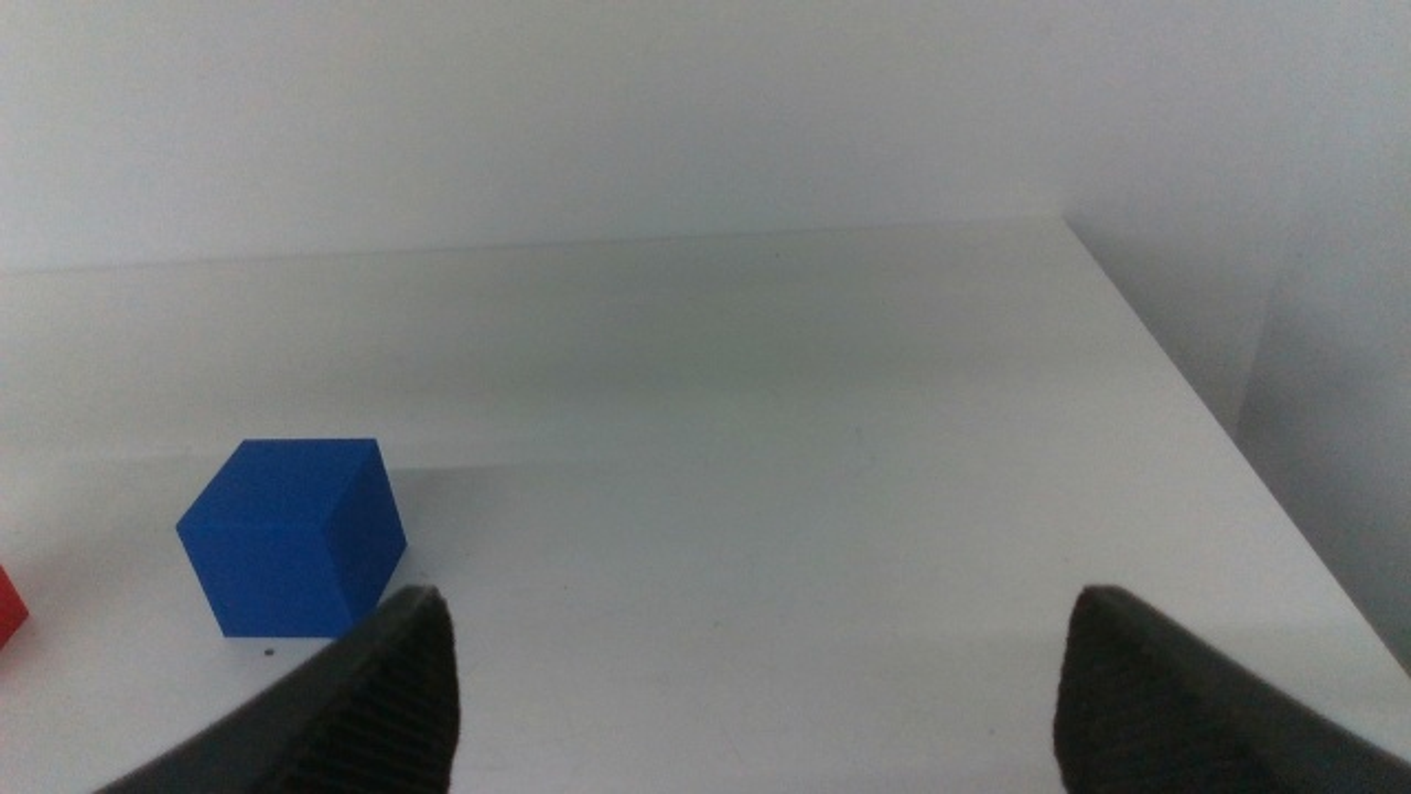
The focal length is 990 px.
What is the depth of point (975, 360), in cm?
48.1
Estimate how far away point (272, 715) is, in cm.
8.6
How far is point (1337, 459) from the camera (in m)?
0.58
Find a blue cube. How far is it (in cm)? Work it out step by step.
Location: (292, 526)
Edge pixels: (181, 538), (404, 538)
Size in the image = 404 - 181 = 223 px
Actual size ≈ 7.6 cm
Depth = focal length * actual size / size in the image = 990 * 7.6 / 223 = 33.7 cm
